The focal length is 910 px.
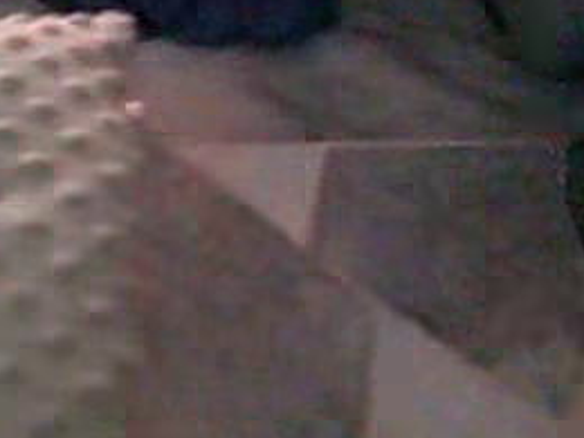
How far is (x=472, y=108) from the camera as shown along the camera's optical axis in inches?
33.88

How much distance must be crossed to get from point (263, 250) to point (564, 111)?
1.053 feet

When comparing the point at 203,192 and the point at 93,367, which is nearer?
the point at 93,367

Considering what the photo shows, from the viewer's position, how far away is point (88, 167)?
0.31 m

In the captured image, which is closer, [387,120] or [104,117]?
[104,117]

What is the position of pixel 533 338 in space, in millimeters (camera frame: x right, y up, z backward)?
(193, -93, -777)

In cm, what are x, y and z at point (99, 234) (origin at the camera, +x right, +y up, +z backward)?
(-6.4, -0.5, -30.0)

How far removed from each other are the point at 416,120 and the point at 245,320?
0.25 m

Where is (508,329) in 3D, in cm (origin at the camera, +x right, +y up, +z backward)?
(17.4, -8.7, -77.8)

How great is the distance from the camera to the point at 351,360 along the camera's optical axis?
2.444 ft

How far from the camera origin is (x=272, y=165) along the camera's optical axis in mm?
812

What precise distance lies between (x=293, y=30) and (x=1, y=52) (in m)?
0.55

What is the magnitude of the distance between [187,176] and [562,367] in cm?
34.1

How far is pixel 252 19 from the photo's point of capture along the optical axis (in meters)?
0.85

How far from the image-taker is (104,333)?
284mm

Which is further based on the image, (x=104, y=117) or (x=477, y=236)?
(x=477, y=236)

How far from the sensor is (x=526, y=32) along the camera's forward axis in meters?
0.80

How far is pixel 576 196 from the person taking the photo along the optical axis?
105mm

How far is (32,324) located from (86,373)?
0.02 metres

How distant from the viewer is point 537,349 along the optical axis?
77.3 cm

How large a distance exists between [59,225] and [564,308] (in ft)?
1.91
